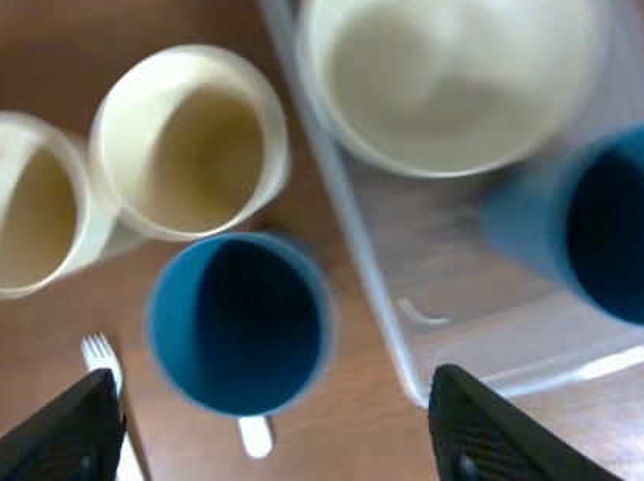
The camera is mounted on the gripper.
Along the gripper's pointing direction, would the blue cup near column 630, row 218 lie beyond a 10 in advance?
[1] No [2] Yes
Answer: [1] No
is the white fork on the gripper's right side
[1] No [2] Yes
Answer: [1] No
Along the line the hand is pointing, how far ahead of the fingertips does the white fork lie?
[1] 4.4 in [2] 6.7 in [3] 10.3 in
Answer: [3] 10.3 in
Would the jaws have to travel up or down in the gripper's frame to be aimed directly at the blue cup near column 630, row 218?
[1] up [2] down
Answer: [2] down
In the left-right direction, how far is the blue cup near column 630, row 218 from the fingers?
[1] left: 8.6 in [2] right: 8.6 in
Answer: [2] right: 8.6 in
